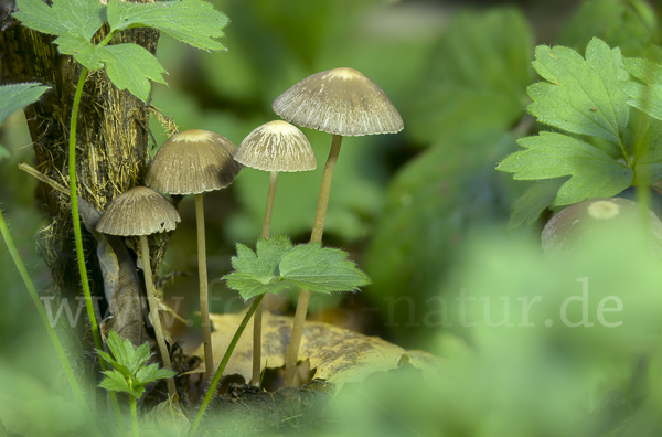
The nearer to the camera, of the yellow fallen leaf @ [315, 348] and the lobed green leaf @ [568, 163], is the lobed green leaf.
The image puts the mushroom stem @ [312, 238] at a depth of 0.18 m.
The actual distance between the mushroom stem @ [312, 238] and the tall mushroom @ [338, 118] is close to 0.03 m.
